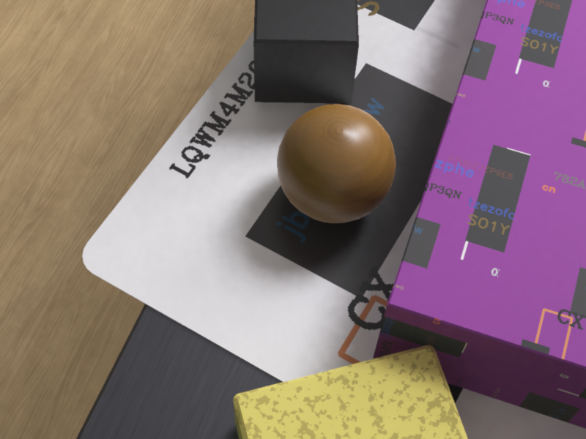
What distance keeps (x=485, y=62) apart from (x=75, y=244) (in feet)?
2.732

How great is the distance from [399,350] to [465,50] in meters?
0.192

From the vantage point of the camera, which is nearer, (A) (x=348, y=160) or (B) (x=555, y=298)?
(B) (x=555, y=298)

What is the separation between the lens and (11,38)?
1.356 m

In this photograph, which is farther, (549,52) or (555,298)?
(549,52)

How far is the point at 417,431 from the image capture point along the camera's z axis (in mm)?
393

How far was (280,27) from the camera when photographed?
1.567ft

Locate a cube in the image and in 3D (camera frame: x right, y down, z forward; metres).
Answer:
(305, 50), at (0.006, -0.083, 0.479)

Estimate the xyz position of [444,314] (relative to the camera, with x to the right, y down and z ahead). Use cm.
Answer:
(6.1, 3.8, 39.5)

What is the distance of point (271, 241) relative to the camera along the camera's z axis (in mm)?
478

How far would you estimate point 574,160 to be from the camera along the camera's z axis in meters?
0.432

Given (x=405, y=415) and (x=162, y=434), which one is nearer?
(x=405, y=415)

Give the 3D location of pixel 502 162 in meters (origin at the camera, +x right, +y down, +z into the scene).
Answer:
(0.092, -0.025, 0.431)

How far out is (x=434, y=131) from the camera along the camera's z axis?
51.2 centimetres

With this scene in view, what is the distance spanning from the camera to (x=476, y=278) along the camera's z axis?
15.86 inches

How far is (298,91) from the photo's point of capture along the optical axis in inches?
20.03

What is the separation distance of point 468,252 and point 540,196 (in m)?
0.044

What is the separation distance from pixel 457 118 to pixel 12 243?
34.28 inches
